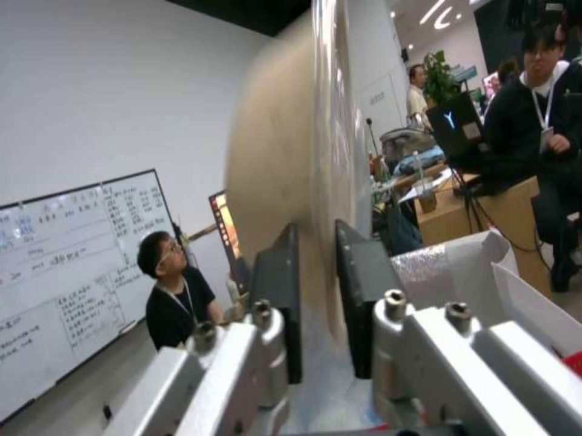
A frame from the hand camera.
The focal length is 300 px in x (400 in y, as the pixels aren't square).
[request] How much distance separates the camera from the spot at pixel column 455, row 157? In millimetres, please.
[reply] 1454 mm or so.
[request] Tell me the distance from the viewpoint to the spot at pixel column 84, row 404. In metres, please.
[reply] 2.092 m, roughly.
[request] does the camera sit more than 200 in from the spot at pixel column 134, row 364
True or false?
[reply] False.
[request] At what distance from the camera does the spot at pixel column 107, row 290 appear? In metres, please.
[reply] Approximately 2.175 m.
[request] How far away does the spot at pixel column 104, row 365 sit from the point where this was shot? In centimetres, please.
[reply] Roughly 224.2 cm.
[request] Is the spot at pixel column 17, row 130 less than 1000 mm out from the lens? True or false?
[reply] False.
